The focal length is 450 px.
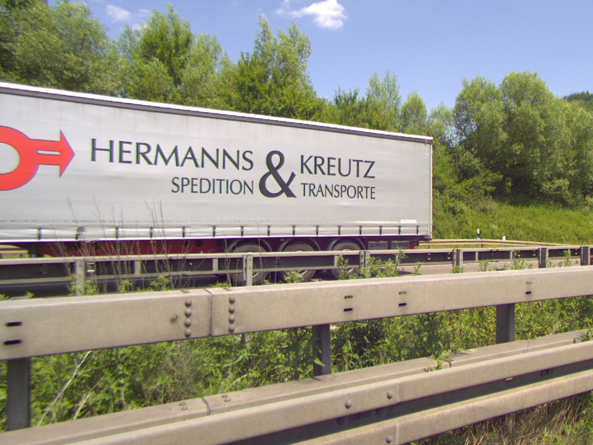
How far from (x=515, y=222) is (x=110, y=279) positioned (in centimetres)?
3296

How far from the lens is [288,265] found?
4685 mm

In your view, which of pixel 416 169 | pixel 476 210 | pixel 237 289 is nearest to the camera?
pixel 237 289

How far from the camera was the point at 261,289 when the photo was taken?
32.6 feet

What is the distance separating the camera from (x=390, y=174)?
41.4 ft

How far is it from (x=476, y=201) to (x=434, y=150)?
21421 mm

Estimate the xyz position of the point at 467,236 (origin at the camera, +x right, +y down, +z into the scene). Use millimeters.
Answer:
(9765, 810, 24607)

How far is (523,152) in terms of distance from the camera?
110ft

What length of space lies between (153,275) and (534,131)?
35.9 m

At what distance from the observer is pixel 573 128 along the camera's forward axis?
3673 cm

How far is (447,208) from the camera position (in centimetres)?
1344

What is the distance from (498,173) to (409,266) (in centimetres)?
3308

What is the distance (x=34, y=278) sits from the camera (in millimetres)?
3695

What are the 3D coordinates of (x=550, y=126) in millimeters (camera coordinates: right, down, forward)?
(20883, -7606, 34315)

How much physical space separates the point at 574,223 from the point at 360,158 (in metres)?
30.5

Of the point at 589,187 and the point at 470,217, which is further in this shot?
the point at 589,187

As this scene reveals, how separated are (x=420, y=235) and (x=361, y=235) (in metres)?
2.19

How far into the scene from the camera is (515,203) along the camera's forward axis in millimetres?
34896

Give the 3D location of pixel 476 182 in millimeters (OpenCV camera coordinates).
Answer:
(13643, -2919, 32312)

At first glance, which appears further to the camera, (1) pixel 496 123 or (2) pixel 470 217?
(1) pixel 496 123

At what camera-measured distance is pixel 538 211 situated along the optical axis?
34836 millimetres

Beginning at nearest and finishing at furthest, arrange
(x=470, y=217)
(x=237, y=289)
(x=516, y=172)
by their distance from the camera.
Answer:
(x=237, y=289) → (x=470, y=217) → (x=516, y=172)
